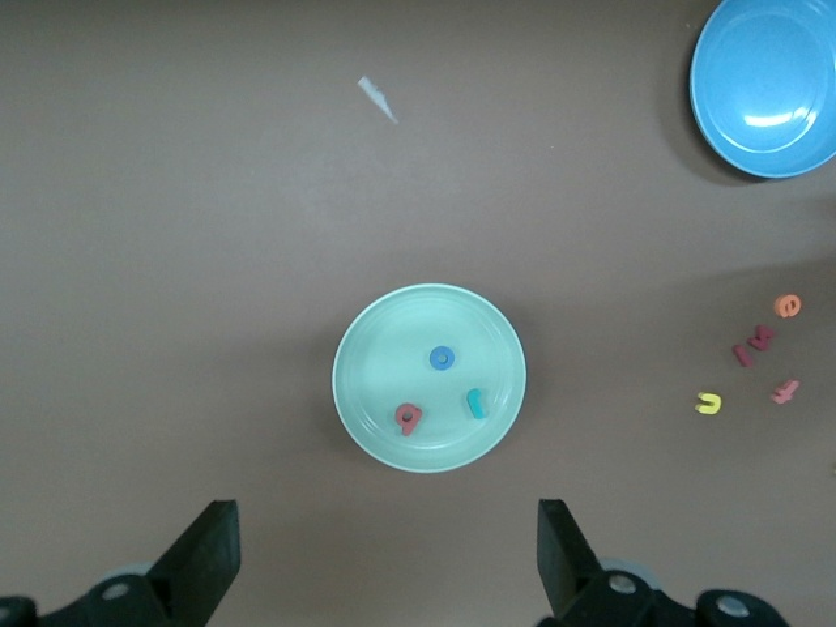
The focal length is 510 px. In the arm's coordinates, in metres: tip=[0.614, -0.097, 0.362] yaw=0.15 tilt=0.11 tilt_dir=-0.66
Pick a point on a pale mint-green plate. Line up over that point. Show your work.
Pale mint-green plate: at (384, 371)
Going straight down, the gripper lands at: (384, 321)
Error right in the picture ≈ -0.002 m
Error up in the picture ≈ -0.054 m
Picture right, in the arm's axes = (cos(yaw), sin(yaw)) = (cos(0.15), sin(0.15)) = (0.989, 0.149)
Picture up, in the arm's axes = (-sin(yaw), cos(yaw)) = (-0.149, 0.989)
Move = error right * picture right + error up * picture up = -0.002 * (0.989, 0.149) + (-0.054) * (-0.149, 0.989) = (0.006, -0.054) m
Goal = tip + move = (0.614, -0.097) + (0.006, -0.054) = (0.620, -0.151) m
Distance to move = sqrt(0.006^2 + (-0.054)^2) = 0.054 m
Lined up already (within 0.02 m)? 0.054 >= 0.02, so no
